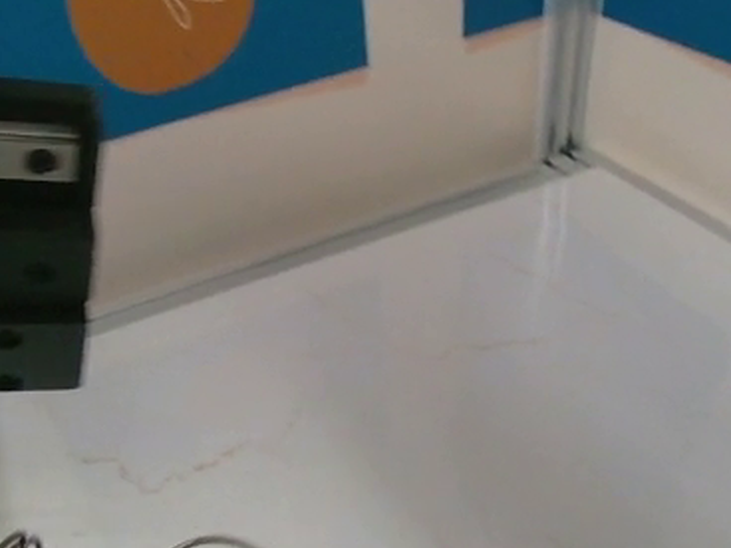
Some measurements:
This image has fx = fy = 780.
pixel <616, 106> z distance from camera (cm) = 88.3
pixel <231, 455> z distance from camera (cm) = 55.4
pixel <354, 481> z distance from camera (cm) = 52.9
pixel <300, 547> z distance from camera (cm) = 48.7
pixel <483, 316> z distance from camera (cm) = 66.9
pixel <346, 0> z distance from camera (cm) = 75.9
